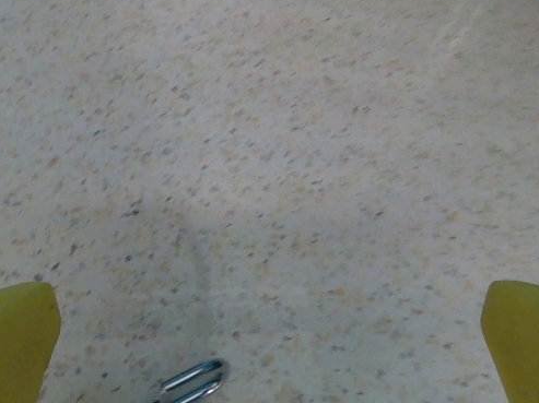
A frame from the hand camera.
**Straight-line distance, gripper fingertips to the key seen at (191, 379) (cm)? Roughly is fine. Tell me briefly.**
8 centimetres.

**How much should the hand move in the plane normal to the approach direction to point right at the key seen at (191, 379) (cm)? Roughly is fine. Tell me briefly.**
Move 3 centimetres left and 7 centimetres down.

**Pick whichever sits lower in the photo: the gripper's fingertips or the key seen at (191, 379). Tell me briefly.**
The key seen at (191, 379) is lower in the photo.

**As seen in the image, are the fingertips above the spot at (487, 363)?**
Yes.

